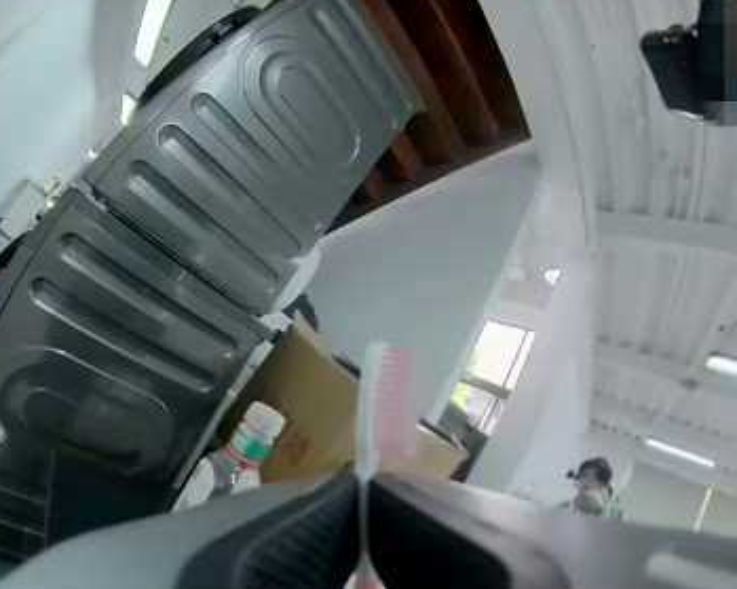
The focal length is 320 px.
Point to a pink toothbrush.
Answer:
[387,395]

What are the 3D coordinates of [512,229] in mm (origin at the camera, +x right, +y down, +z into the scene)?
(732, -340, 1554)

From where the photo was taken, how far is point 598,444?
508.3cm

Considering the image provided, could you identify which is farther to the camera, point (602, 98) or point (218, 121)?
point (602, 98)

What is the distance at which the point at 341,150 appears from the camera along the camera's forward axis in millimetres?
791

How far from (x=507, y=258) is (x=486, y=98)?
0.923m

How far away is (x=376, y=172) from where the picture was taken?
2.044 metres

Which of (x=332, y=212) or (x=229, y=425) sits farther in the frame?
(x=229, y=425)

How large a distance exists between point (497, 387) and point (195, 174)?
2.917 meters

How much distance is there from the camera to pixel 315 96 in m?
0.712

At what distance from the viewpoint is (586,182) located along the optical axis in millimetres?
1596

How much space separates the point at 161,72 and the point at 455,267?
4.667 feet

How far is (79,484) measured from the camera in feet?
1.390

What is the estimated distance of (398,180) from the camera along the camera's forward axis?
206.4cm

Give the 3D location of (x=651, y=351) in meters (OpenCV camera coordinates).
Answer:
(3.053, 0.562, 2.772)

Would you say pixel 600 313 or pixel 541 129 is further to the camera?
pixel 600 313

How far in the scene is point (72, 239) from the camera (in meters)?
0.436

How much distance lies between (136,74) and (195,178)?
4410mm
